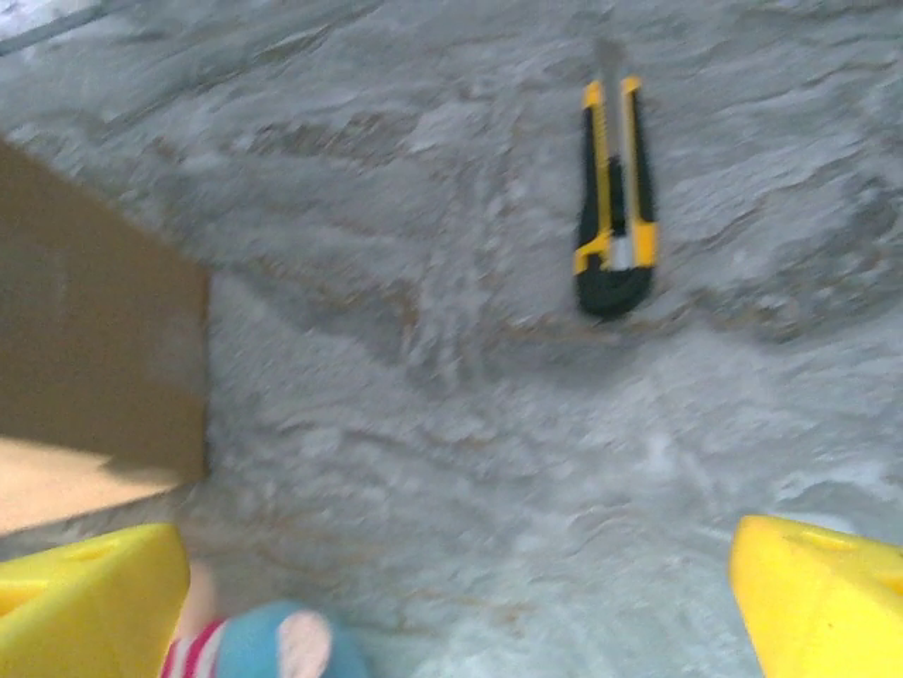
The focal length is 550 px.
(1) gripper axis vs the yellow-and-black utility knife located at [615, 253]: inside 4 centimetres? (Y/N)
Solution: N.
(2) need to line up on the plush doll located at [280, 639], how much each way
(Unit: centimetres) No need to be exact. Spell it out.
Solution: Seven centimetres to the left, twelve centimetres down.
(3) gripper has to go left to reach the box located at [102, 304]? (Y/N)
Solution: Y.
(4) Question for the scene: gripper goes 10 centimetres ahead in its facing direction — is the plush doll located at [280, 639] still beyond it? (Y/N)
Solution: N.
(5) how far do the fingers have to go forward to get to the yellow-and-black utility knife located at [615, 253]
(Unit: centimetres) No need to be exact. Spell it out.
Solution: Nineteen centimetres.
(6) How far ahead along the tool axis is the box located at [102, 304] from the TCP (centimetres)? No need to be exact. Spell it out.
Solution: Seventeen centimetres.
